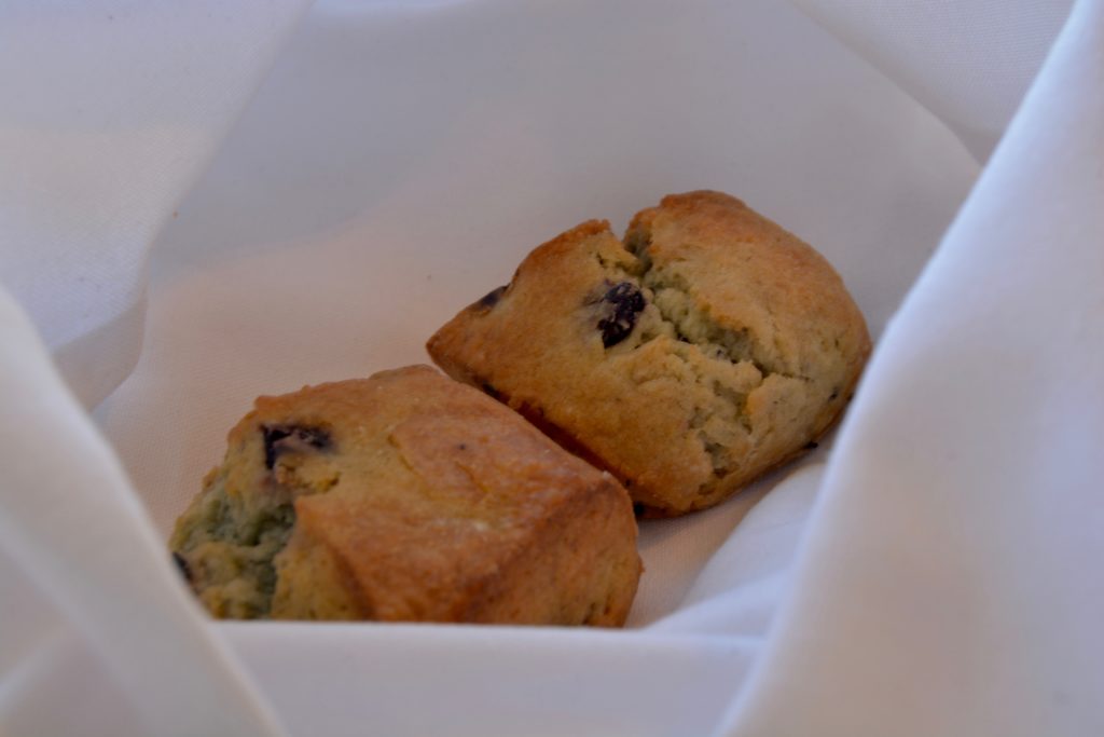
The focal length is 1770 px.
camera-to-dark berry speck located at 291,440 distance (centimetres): 26.0
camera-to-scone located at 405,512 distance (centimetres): 24.6
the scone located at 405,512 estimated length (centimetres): 6.2
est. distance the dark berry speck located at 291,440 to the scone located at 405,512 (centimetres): 2.4
